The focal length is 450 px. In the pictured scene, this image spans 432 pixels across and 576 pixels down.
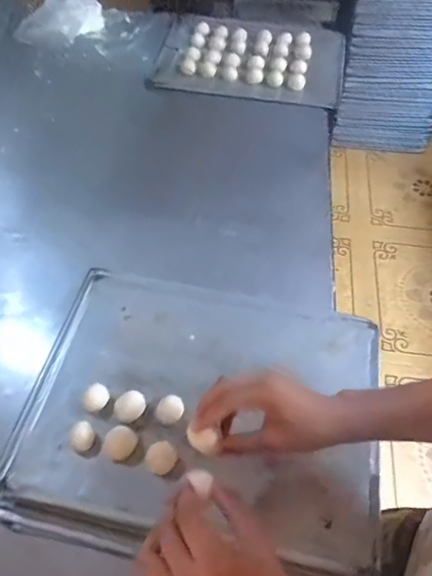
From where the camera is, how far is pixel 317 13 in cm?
217.8

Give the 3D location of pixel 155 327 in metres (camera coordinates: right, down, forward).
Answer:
(-0.092, 0.060, 0.682)

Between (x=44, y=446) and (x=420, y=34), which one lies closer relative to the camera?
(x=44, y=446)

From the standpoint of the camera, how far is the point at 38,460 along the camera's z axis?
56.0cm

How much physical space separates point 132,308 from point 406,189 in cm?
180.4

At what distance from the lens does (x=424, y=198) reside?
80.81 inches

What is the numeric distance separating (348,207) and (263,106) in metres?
1.026

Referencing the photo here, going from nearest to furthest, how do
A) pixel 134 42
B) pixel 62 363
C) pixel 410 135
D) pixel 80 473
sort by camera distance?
pixel 80 473
pixel 62 363
pixel 134 42
pixel 410 135

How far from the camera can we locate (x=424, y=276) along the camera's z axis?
1.777 m

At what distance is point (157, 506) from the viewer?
0.532m

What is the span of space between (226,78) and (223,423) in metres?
0.902

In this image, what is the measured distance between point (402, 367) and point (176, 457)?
1239mm

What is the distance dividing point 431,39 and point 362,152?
1.683 feet

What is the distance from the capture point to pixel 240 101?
1.078 meters

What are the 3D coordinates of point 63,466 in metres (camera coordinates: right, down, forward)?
(-0.189, 0.221, 0.558)

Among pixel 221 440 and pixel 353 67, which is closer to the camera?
pixel 221 440

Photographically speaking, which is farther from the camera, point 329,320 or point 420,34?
point 420,34

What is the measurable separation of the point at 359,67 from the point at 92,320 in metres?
1.864

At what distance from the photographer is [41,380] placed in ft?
2.049

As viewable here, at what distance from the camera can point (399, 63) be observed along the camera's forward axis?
201.3 centimetres

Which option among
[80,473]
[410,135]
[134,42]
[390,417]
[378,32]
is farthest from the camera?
[410,135]

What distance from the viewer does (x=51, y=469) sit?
1.820 feet

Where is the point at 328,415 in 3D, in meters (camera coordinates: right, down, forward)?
(0.110, 0.125, 0.439)
